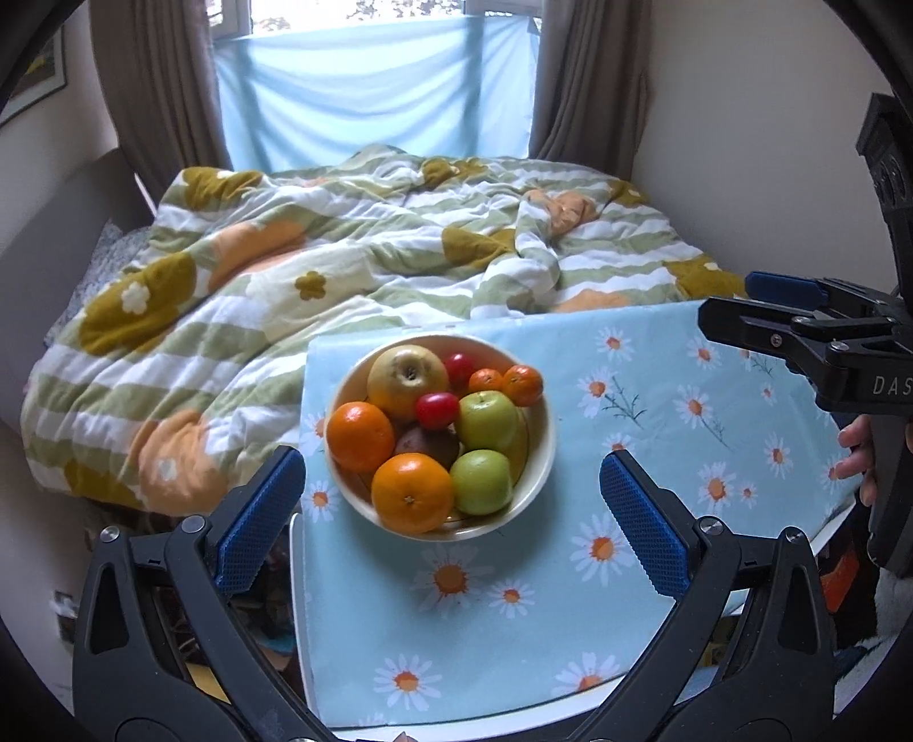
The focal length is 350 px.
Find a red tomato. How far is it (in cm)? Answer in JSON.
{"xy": [435, 410], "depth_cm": 26.8}
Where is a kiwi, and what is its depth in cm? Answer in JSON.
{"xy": [439, 444], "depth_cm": 27.2}
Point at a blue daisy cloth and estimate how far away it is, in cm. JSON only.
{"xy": [534, 612], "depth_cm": 21.8}
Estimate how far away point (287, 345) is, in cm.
62.0
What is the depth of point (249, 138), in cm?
109.1
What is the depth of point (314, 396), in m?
0.342
